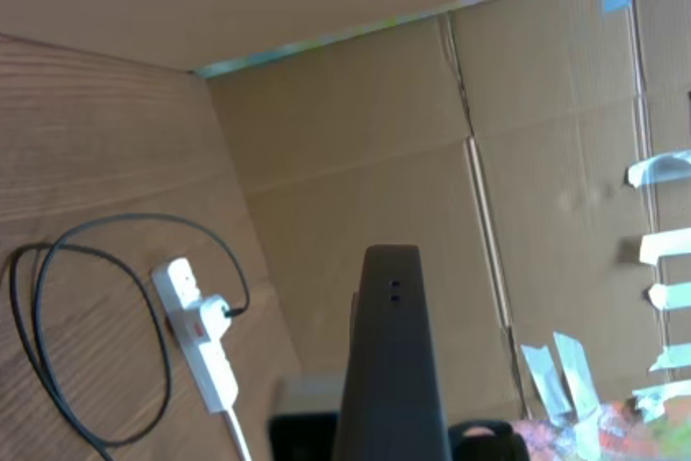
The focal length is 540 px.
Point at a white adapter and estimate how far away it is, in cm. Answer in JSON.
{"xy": [201, 322], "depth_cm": 64.5}
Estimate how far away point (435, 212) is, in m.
1.010
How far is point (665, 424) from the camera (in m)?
1.138
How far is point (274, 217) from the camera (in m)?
1.026
